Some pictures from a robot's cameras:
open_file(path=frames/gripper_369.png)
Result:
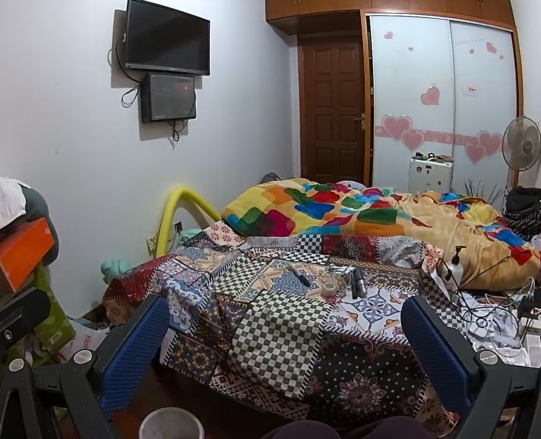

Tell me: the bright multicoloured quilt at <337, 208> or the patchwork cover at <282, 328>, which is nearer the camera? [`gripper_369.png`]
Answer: The patchwork cover, it seems.
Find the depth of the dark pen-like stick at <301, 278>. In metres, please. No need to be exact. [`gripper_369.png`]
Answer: Its depth is about 0.8 m.
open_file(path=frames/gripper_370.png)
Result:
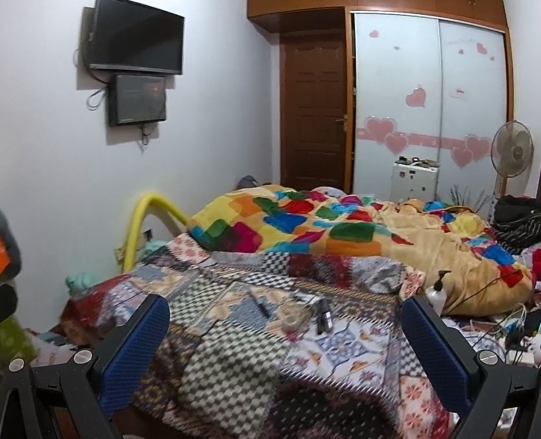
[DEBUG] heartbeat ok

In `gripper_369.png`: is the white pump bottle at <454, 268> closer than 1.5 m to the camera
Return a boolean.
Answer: True
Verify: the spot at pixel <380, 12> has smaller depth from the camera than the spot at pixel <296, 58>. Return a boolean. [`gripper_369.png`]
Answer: True
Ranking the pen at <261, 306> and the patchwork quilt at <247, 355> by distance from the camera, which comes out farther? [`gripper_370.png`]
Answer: That's the pen.
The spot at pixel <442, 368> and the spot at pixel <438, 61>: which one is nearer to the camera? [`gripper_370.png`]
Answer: Looks like the spot at pixel <442, 368>.
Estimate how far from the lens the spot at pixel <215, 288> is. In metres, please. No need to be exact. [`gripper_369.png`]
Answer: Maybe 0.8 m.
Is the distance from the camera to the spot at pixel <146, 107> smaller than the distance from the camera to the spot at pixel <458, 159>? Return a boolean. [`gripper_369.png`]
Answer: True
